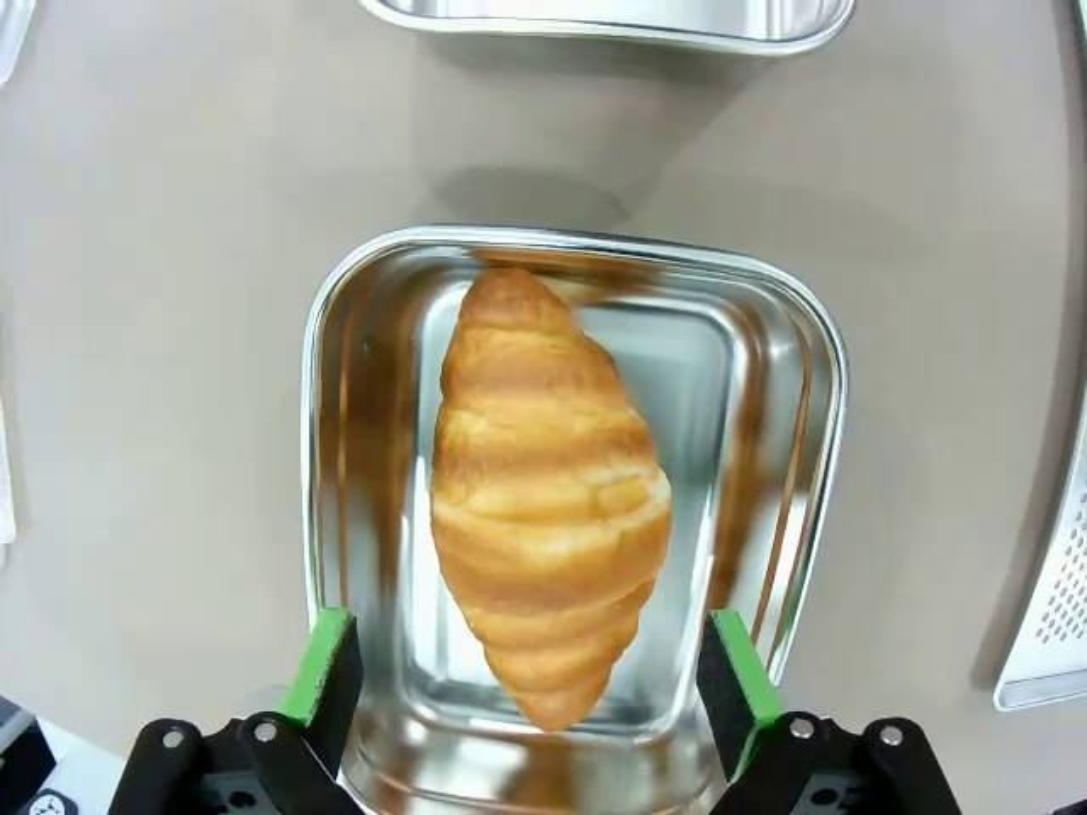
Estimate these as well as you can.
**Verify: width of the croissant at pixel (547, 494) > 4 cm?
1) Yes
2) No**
1

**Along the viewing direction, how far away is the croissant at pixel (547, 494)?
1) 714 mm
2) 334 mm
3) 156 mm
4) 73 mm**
3

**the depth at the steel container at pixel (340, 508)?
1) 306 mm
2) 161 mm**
2

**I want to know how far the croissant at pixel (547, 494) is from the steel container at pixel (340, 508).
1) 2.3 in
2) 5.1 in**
1

